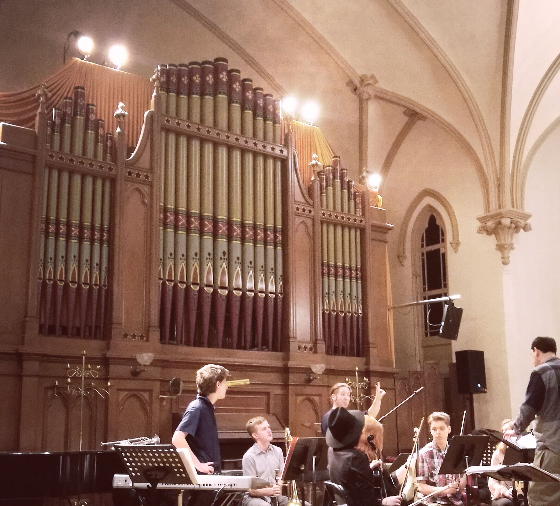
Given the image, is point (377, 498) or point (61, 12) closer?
point (377, 498)

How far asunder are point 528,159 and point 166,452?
9.45 metres

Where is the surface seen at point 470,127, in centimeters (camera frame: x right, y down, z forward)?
(317, -209, 1220)

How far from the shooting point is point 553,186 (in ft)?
43.2

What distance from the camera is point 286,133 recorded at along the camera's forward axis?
10.9 meters

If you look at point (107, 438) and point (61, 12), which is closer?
point (107, 438)

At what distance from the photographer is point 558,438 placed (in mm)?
5212

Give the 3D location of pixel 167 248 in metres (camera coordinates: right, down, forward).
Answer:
(-1.41, -0.05, 9.46)

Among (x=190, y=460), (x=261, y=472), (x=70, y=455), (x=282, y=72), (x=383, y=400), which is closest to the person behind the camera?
(x=190, y=460)

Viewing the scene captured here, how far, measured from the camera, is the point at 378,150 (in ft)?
44.8

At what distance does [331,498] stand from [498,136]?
315 inches

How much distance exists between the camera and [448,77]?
1192 cm

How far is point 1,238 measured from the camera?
8.37 metres

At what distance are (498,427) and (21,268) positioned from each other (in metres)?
7.44

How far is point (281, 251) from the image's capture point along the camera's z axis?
1029 centimetres

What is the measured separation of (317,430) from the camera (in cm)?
984

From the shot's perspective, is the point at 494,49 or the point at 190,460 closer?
the point at 190,460

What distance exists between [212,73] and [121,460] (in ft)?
22.0

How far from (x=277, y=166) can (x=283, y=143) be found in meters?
0.36

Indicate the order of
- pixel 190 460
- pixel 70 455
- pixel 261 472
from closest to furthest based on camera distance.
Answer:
1. pixel 190 460
2. pixel 70 455
3. pixel 261 472

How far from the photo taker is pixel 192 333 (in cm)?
930

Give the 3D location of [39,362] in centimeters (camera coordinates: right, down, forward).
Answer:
(-259, 119, 812)

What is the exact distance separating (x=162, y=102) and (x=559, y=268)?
24.2 ft
